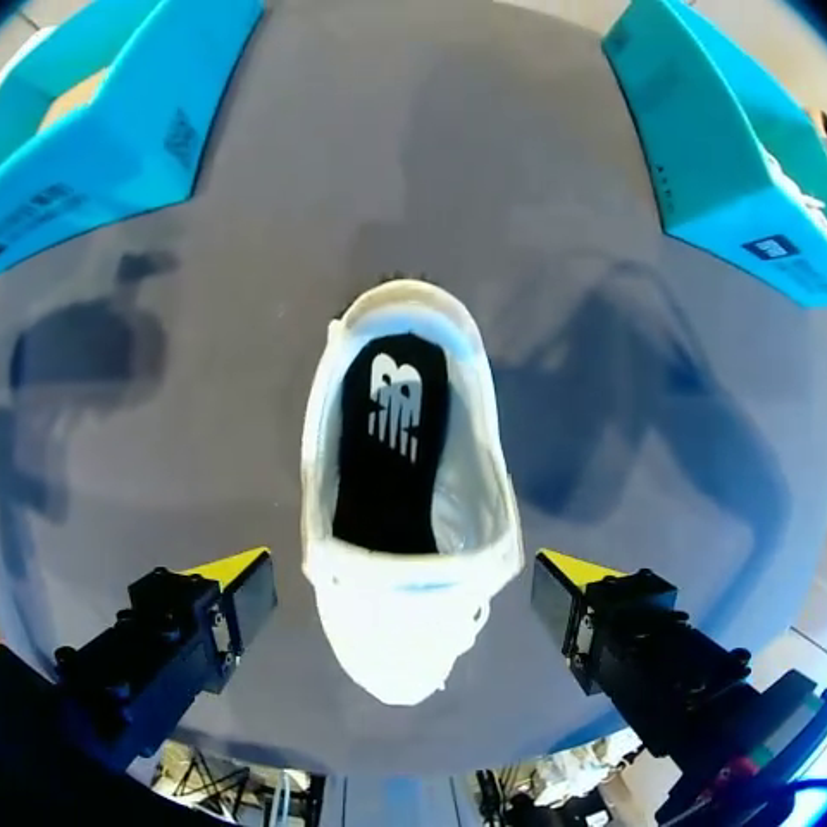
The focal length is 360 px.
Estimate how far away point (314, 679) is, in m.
0.270
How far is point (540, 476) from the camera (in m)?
0.256
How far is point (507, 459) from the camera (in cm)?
25.2
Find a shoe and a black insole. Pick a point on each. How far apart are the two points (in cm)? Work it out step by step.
Shoe: pixel (409, 516), depth ≈ 21.5 cm
Black insole: pixel (398, 379), depth ≈ 19.7 cm
Offset in the image plane ≈ 8.0 cm
Depth offset = 21.5 - 19.7 = 1.8 cm
Straight-line distance = sqrt(offset in the image plane^2 + depth offset^2) = sqrt(8.0^2 + 1.8^2) = 8.2 cm
